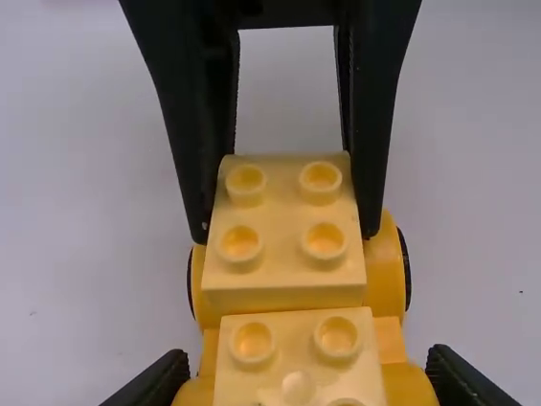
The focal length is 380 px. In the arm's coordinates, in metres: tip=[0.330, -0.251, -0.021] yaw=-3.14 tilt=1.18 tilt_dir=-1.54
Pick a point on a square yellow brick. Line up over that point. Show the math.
Square yellow brick: pixel (298, 384)
Spot straight below the gripper: (307, 369)
Gap right in the image ≈ 0.000 m
Gap up in the image ≈ -0.013 m
Image right, in the arm's axes = (cos(yaw), sin(yaw)) = (cos(-3.14), sin(-3.14)) = (-1.000, -0.002)
Image up, in the arm's axes = (-sin(yaw), cos(yaw)) = (0.002, -1.000)
Move = gap right × image right + gap up × image up = 0.000 × (-1.000, -0.002) + (-0.013) × (0.002, -1.000) = (0.000, 0.013) m
New position = tip + move = (0.330, -0.251) + (0.000, 0.013) = (0.330, -0.238) m
Distance to move = √(0.000² + 0.013²) = 0.013 m
Lined up before moving (within 0.02 m)? 0.013 < 0.02, so yes
